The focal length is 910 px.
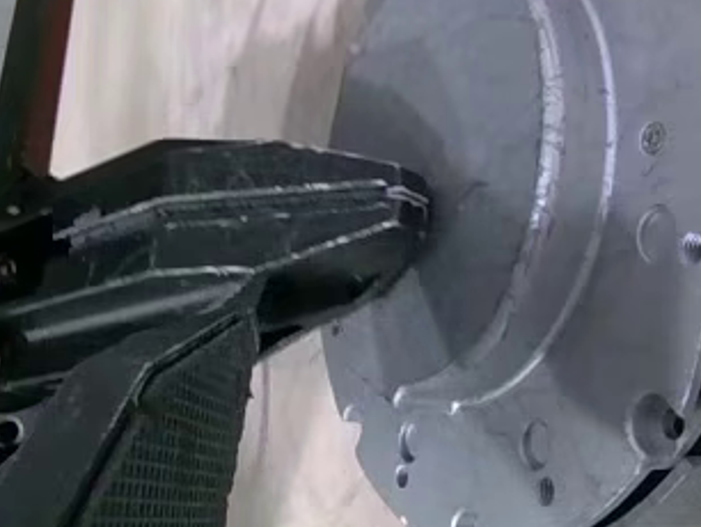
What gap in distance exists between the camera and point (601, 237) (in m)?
0.099

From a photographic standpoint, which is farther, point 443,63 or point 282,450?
point 282,450

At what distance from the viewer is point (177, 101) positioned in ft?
1.205

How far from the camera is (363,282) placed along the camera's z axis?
0.409 feet

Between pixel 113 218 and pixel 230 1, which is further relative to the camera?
pixel 230 1

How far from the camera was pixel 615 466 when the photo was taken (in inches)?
3.39

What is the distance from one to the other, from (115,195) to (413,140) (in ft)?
0.136

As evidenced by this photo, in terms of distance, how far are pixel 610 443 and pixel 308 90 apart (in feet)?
0.589

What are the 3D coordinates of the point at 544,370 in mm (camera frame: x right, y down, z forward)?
(23, 12, 103)

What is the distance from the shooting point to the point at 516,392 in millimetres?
106

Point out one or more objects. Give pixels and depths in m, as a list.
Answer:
- lidded motor housing (654, 161): 0.092 m

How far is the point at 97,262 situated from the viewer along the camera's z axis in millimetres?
127

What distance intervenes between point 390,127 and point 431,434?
47mm

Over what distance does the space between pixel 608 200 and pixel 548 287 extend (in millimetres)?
12

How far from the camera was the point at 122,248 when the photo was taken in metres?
0.123

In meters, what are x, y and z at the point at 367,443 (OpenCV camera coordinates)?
(0.003, 0.027, 0.138)

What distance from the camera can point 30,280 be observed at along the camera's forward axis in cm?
14.1

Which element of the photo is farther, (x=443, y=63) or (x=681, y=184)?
(x=443, y=63)
